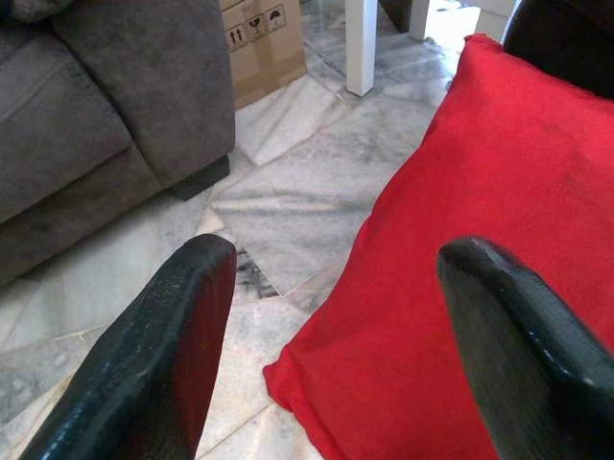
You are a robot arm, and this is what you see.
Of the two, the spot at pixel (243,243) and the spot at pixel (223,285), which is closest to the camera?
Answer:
spot at pixel (223,285)
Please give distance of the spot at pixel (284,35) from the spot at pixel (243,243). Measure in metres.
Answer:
0.472
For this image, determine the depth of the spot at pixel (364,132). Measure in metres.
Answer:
0.837
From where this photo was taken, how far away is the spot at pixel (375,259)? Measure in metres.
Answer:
0.415
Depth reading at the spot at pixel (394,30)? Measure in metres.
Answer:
0.994
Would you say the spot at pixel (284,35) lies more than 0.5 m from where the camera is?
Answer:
yes
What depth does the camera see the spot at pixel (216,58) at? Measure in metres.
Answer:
0.603
